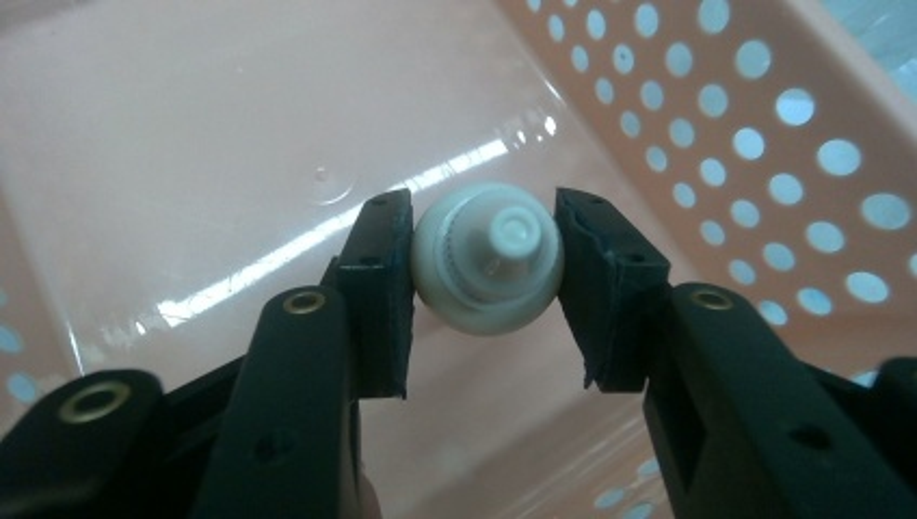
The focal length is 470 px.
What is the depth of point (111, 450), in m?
0.05
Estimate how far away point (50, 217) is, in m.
0.16
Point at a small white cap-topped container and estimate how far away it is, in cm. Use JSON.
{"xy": [487, 256], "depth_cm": 8.9}
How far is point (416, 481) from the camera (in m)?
0.14
